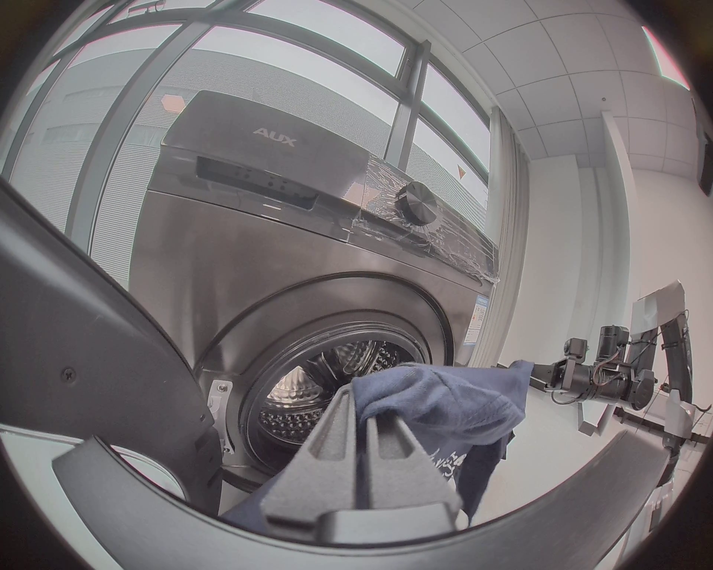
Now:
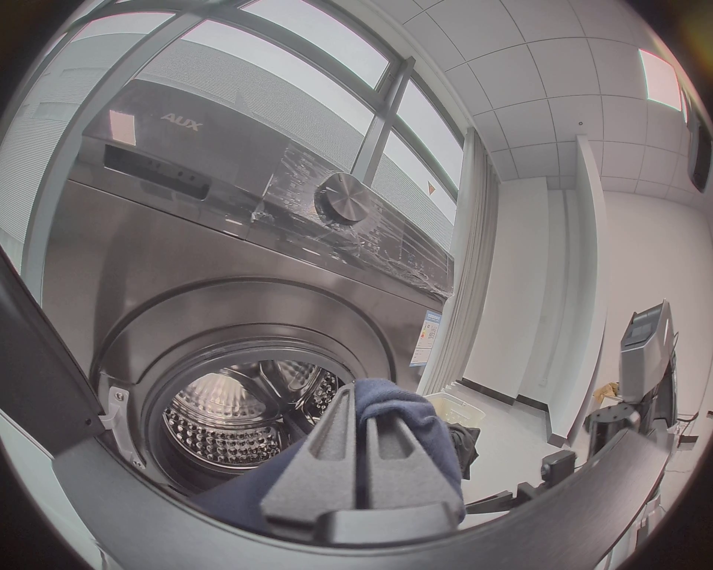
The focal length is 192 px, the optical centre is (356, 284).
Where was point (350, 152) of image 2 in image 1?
[380, 142]
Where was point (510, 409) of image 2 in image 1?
[543, 396]
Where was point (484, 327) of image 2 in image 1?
[520, 311]
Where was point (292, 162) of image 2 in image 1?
[374, 173]
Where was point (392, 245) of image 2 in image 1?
[452, 240]
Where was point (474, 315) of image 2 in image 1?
[509, 300]
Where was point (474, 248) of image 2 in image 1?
[508, 231]
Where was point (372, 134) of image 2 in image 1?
[399, 123]
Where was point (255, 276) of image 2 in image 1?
[353, 272]
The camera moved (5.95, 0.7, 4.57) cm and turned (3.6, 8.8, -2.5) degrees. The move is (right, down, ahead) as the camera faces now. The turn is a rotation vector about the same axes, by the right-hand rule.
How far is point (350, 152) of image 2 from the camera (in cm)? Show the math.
Match in image 1: (380, 142)
Lens distortion: too large to triangulate
Depth ≈ 108.9 cm
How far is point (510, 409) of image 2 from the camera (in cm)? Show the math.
Match in image 1: (543, 396)
Lens distortion: too large to triangulate
Depth ≈ 145.1 cm
